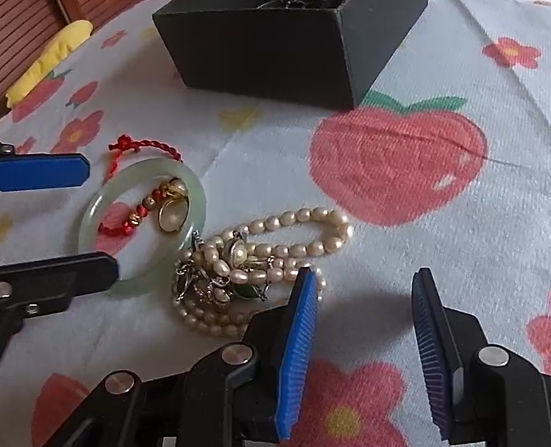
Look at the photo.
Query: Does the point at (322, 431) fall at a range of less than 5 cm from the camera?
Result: no
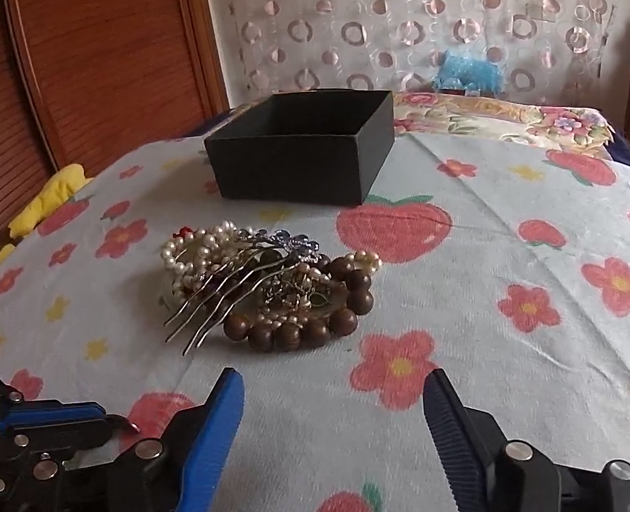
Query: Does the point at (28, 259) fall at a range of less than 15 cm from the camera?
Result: no
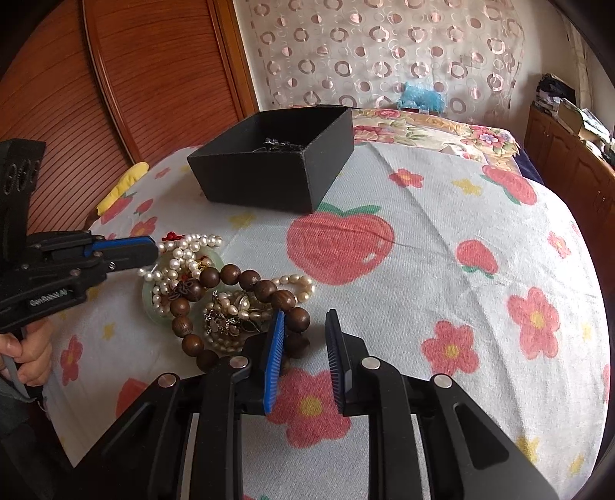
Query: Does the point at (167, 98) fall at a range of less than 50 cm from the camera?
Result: no
